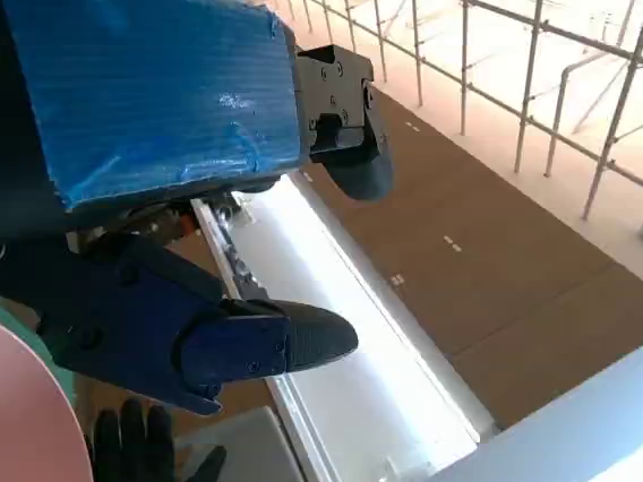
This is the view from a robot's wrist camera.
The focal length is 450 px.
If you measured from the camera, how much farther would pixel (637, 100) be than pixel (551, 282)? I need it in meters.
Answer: 0.5 meters more distance.
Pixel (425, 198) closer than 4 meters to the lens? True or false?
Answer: true
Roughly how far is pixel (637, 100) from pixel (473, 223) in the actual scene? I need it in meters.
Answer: roughly 1.1 meters
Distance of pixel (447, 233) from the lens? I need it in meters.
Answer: About 2.1 meters.
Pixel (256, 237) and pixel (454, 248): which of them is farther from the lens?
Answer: Pixel (256, 237) is further away.
